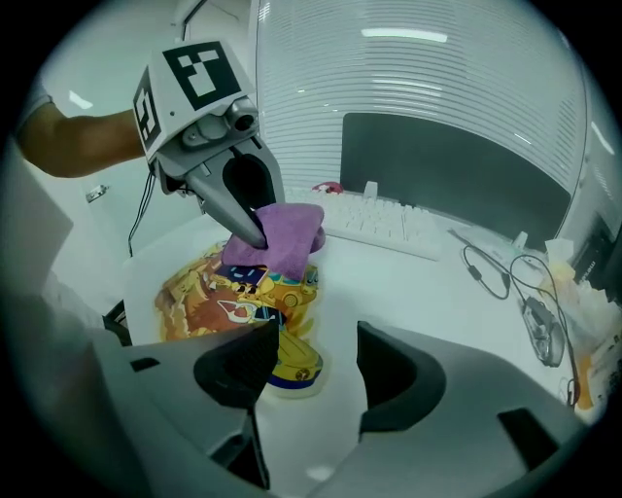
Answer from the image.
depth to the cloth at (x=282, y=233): 12 centimeters
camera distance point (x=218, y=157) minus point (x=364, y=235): -13 centimeters
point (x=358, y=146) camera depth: 37 centimeters
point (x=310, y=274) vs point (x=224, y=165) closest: point (x=224, y=165)
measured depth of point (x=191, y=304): 14 centimeters
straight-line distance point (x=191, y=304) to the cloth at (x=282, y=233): 14 centimeters
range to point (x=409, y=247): 21 centimeters
